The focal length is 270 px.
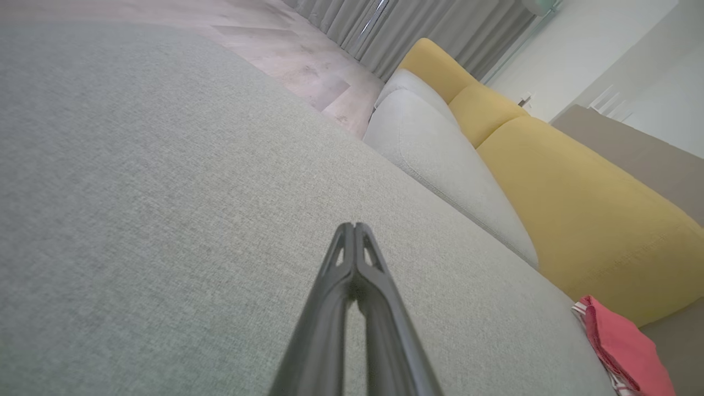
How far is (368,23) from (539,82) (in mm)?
2052

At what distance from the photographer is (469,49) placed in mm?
3047

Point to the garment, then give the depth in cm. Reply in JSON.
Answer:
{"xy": [621, 346], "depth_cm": 39.2}

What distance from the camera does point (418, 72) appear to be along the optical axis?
252.1 centimetres

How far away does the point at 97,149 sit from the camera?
158mm

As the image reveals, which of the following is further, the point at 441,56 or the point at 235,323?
the point at 441,56

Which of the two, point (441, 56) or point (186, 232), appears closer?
point (186, 232)

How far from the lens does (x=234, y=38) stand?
55.99 inches

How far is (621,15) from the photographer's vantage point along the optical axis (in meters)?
1.59

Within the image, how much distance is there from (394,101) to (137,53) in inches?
43.83

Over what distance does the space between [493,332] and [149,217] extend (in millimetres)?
303

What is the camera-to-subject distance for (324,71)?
2044 mm

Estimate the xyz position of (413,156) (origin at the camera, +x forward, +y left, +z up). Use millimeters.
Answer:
(666, -152, 133)

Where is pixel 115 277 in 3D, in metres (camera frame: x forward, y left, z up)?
(0.126, 0.115, -0.033)

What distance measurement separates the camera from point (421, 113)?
3.475 ft

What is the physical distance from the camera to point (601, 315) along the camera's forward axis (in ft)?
1.38

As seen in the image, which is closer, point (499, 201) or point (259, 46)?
point (499, 201)

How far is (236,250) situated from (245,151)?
0.331ft
